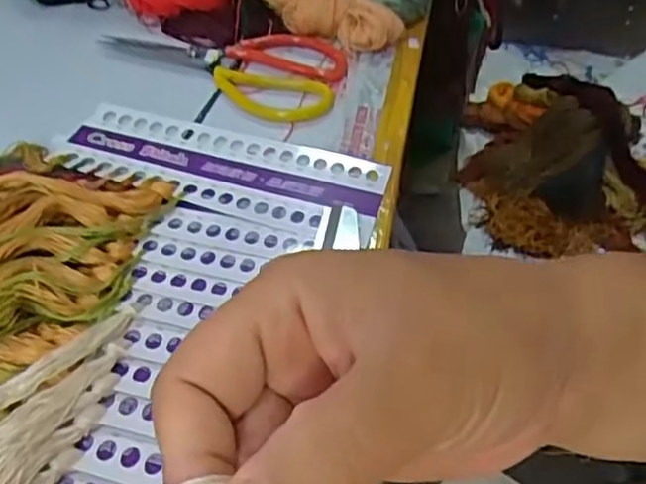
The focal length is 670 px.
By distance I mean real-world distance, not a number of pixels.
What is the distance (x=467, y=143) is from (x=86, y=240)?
3.714 ft

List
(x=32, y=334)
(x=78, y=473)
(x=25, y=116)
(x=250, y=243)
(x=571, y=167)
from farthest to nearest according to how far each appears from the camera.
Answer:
(x=571, y=167) > (x=25, y=116) > (x=250, y=243) > (x=32, y=334) > (x=78, y=473)

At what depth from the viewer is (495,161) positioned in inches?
53.48

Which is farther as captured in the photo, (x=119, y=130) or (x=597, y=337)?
(x=119, y=130)

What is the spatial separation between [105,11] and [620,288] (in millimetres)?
568

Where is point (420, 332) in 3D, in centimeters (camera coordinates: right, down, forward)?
(2.3, 2.1, 15.7)

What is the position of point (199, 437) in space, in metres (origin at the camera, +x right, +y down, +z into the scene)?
(-0.028, 0.045, 0.154)

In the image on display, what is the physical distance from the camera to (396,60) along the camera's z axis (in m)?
0.599

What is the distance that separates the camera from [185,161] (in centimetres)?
50.5

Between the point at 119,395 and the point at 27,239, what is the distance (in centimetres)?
11.3

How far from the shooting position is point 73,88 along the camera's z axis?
1.941 ft

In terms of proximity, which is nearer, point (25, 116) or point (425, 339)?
point (425, 339)

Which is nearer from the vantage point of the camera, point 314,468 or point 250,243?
point 314,468

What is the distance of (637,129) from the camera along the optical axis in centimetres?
142.7

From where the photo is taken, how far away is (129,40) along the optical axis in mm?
599

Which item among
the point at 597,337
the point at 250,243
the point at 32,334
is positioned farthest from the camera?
the point at 250,243

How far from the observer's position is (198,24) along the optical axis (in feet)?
2.005

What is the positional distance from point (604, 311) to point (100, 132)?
0.429m

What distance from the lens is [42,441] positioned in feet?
1.144

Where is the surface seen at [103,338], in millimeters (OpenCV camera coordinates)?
(-127, 56, 389)

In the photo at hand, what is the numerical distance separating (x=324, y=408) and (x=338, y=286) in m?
0.036

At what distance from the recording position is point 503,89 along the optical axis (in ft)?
4.863

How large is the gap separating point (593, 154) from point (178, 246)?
41.35 inches
